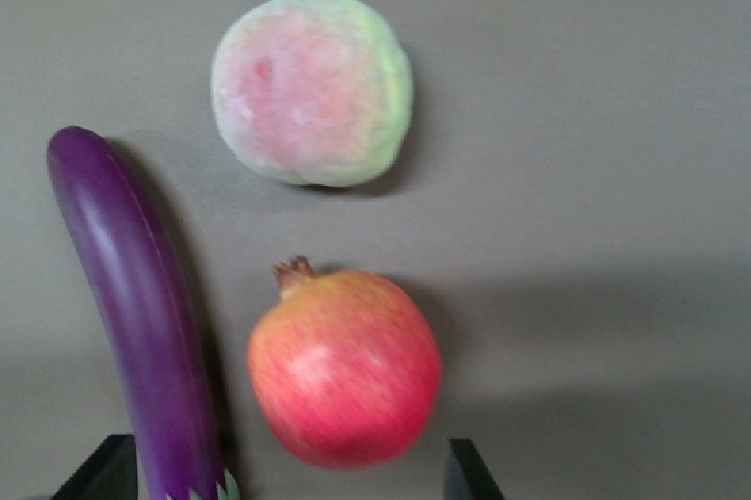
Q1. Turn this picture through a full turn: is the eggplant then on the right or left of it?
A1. left

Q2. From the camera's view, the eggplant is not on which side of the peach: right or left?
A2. right

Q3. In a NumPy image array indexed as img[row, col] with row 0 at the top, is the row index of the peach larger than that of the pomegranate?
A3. no

